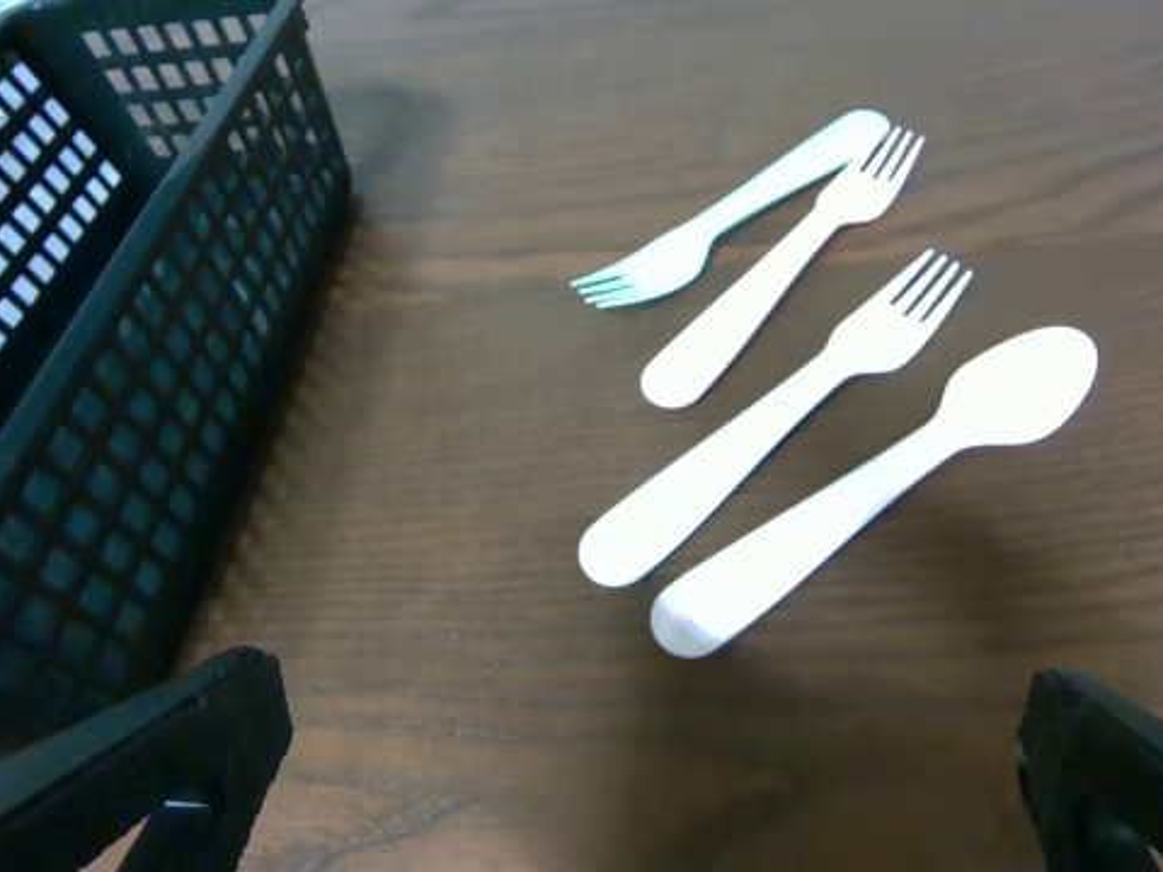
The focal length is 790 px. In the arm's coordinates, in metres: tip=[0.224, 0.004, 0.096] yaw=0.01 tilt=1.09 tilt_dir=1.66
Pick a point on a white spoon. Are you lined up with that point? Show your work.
White spoon: at (1018, 388)
Spot straight below the gripper: (718, 867)
Offset right in the picture ≈ 0.101 m
Offset up in the picture ≈ 0.132 m
Picture right, in the arm's axes = (cos(yaw), sin(yaw)) = (cos(0.01), sin(0.01)) = (1.000, 0.010)
Picture up, in the arm's axes = (-sin(yaw), cos(yaw)) = (-0.010, 1.000)
Move = offset right · picture right + offset up · picture up = 0.101 · (1.000, 0.010) + 0.132 · (-0.010, 1.000) = (0.100, 0.133) m
Goal = tip + move = (0.224, 0.004) + (0.100, 0.133) = (0.324, 0.137) m
Distance to move = √(0.100² + 0.133²) = 0.166 m
Lined up (within 0.02 m)? 0.166 ≥ 0.02, so no
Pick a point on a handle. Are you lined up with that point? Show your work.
Handle: at (631, 541)
Spot straight below the gripper: (718, 867)
Offset right in the picture ≈ -0.021 m
Offset up in the picture ≈ 0.085 m
Picture right, in the arm's axes = (cos(yaw), sin(yaw)) = (cos(0.01), sin(0.01)) = (1.000, 0.010)
Picture up, in the arm's axes = (-sin(yaw), cos(yaw)) = (-0.010, 1.000)
Move = offset right · picture right + offset up · picture up = -0.021 · (1.000, 0.010) + 0.085 · (-0.010, 1.000) = (-0.022, 0.085) m
Goal = tip + move = (0.224, 0.004) + (-0.022, 0.085) = (0.202, 0.089) m
Distance to move = √((-0.022)² + 0.085²) = 0.088 m
Lined up (within 0.02 m)? 0.088 ≥ 0.02, so no
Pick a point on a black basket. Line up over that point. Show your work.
Black basket: at (112, 148)
Spot straight below the gripper: (718, 867)
Offset right in the picture ≈ -0.246 m
Offset up in the picture ≈ 0.271 m
Picture right, in the arm's axes = (cos(yaw), sin(yaw)) = (cos(0.01), sin(0.01)) = (1.000, 0.010)
Picture up, in the arm's axes = (-sin(yaw), cos(yaw)) = (-0.010, 1.000)
Move = offset right · picture right + offset up · picture up = -0.246 · (1.000, 0.010) + 0.271 · (-0.010, 1.000) = (-0.249, 0.269) m
Goal = tip + move = (0.224, 0.004) + (-0.249, 0.269) = (-0.025, 0.273) m
Distance to move = √((-0.249)² + 0.269²) = 0.367 m
Already lined up (within 0.02 m)? 0.367 ≥ 0.02, so no
